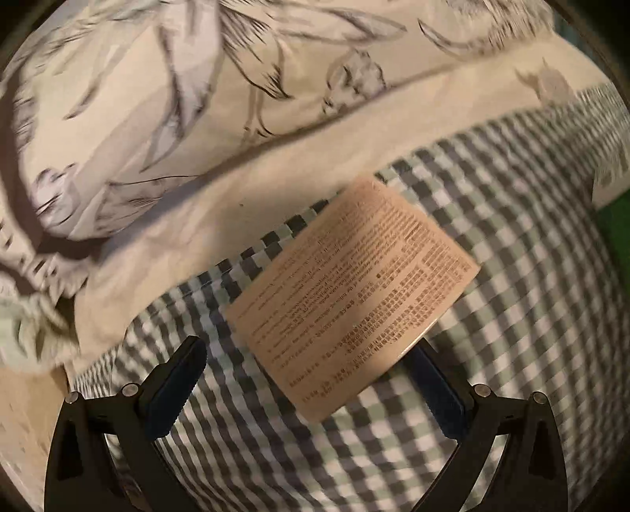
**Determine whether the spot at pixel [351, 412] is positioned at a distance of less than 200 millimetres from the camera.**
Yes.

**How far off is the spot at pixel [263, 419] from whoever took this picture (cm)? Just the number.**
12.5

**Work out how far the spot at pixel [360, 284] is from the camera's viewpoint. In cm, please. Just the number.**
9.9

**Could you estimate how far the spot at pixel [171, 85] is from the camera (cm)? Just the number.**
7.5

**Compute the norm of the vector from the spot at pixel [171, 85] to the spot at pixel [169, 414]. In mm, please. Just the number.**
139

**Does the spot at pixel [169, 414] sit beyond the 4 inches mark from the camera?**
No.

